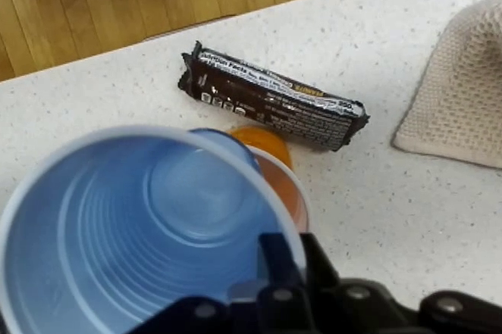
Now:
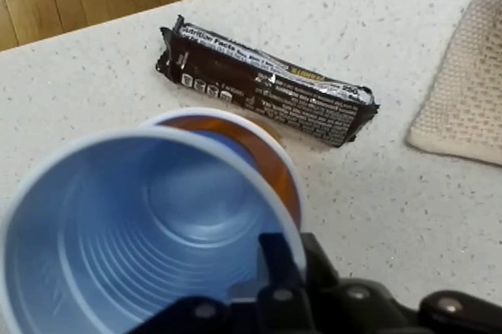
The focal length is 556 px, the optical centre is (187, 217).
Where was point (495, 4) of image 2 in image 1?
[465, 31]
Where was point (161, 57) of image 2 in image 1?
[183, 76]
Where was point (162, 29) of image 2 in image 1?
[183, 55]
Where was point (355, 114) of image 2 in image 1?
[349, 125]
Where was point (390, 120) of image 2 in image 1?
[378, 126]
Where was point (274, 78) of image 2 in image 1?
[281, 96]
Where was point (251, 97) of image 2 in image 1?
[261, 112]
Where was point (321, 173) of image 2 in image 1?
[321, 171]
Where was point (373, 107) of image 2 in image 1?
[364, 118]
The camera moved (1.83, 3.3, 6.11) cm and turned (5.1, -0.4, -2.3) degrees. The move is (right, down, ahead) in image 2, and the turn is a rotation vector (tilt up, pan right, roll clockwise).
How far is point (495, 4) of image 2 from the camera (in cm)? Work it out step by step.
Match in image 1: (465, 31)
Lens distortion: small
Corrected for the turn = (465, 31) rotated by (-5.1, 0.4, 2.3) degrees = (469, 95)
Parallax in y = 95 − 4 = 91 px
Pixels from centre = 95 − 217 = -122 px
Depth = (focal length × move down − pixels from centre × move ahead) ÷ parallax = (556 × 3.3 − (-122) × 6.11) ÷ 91 = (1834.8 − (-745.42)) ÷ 91 = 2580.22 ÷ 91 = 28.4 cm
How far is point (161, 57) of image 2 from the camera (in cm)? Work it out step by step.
Match in image 1: (183, 76)
Lens distortion: small
Corrected for the turn = (183, 76) rotated by (-5.1, 0.4, 2.3) degrees = (191, 128)
Parallax in y = 128 − 57 = 71 px
Pixels from centre = 128 − 217 = -89 px
Depth = (focal length × move down − pixels from centre × move ahead) ÷ parallax = (556 × 3.3 − (-89) × 6.11) ÷ 71 = (1834.8 − (-543.79)) ÷ 71 = 2378.59 ÷ 71 = 33.5 cm
